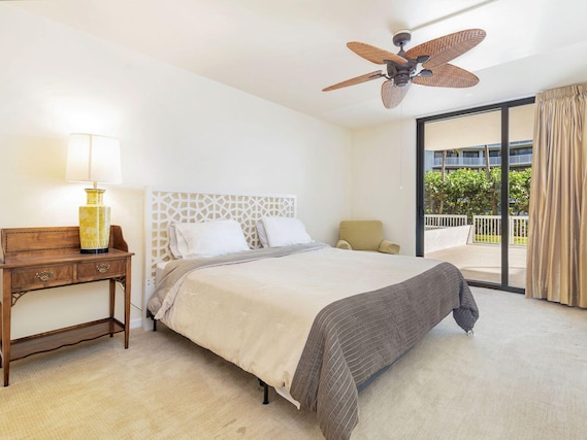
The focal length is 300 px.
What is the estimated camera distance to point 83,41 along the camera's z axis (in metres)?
2.51

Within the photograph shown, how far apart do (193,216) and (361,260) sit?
1756mm

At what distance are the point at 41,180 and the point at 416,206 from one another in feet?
14.3

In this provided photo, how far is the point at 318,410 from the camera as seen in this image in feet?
4.17

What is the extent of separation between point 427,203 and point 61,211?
4.44 m

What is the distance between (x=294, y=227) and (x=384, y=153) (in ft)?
7.44

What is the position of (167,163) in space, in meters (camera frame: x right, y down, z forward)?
(-1.23, -0.56, 3.00)

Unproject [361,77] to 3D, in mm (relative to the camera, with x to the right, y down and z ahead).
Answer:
(510, -1058, 2199)

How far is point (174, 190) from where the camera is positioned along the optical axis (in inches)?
118

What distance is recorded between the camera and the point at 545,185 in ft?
10.9

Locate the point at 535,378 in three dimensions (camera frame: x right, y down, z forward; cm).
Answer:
(155, 101, 183)

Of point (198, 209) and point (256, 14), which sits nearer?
point (256, 14)

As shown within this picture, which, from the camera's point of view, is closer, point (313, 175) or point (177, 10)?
point (177, 10)

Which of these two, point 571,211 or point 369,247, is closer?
point 571,211

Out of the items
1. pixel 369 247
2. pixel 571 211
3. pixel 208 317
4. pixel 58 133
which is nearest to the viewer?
pixel 208 317

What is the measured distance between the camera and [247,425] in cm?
150

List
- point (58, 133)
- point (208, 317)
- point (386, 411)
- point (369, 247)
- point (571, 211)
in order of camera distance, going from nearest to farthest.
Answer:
point (386, 411) < point (208, 317) < point (58, 133) < point (571, 211) < point (369, 247)

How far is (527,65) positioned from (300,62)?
2.18 metres

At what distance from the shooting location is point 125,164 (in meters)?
2.74

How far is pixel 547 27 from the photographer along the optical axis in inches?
86.2

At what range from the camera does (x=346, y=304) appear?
4.93 feet

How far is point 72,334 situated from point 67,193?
3.56 ft

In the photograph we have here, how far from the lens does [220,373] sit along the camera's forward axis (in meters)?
1.99
